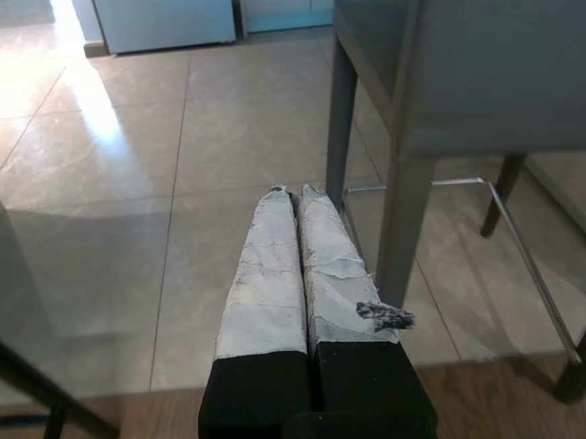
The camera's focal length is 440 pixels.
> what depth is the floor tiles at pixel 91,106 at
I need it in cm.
174.4 cm
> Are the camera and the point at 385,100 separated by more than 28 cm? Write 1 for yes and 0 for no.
1
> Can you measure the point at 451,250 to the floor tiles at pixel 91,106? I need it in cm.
147.8 cm
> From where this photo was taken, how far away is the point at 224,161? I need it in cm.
143.6 cm
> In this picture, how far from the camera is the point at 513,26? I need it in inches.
14.9 in
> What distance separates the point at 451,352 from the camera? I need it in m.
0.914 m
